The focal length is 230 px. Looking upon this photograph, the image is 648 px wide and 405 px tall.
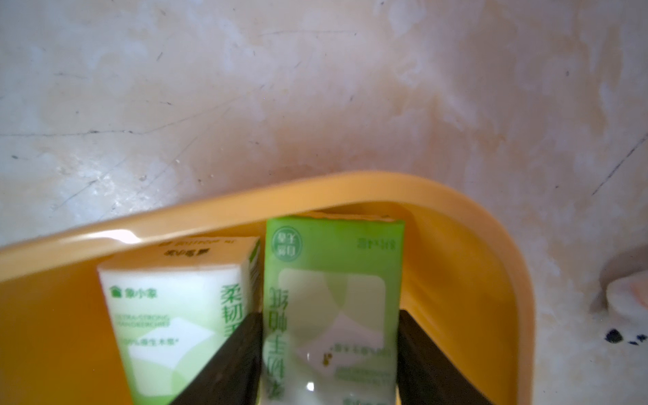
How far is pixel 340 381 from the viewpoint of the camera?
7.5 cm

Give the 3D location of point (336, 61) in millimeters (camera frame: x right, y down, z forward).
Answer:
(6, -60, 103)

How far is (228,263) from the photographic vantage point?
86 millimetres

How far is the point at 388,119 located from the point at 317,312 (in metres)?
0.09

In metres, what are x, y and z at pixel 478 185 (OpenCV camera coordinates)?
(0.085, -0.009, 0.128)

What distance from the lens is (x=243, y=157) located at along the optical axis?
10.7 cm

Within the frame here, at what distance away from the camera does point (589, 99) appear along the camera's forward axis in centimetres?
12.4

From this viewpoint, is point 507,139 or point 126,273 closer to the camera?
point 126,273

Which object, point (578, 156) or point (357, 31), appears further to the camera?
point (578, 156)

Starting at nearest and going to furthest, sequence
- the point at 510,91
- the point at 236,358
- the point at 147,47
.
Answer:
the point at 236,358, the point at 147,47, the point at 510,91

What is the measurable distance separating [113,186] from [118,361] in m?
0.07

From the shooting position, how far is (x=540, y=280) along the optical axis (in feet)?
0.49

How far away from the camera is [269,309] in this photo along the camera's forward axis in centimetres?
7.6

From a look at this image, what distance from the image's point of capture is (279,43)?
99 mm

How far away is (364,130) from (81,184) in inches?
5.13

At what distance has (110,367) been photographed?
0.10m

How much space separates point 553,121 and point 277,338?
16.9 cm

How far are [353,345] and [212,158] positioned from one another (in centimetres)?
9.2

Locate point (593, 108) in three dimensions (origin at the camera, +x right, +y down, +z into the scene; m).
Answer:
(0.147, -0.048, 0.126)

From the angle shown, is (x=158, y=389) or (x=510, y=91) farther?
(x=510, y=91)

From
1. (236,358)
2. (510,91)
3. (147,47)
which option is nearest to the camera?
(236,358)

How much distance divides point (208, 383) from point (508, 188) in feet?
0.53

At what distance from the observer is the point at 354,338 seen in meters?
0.07
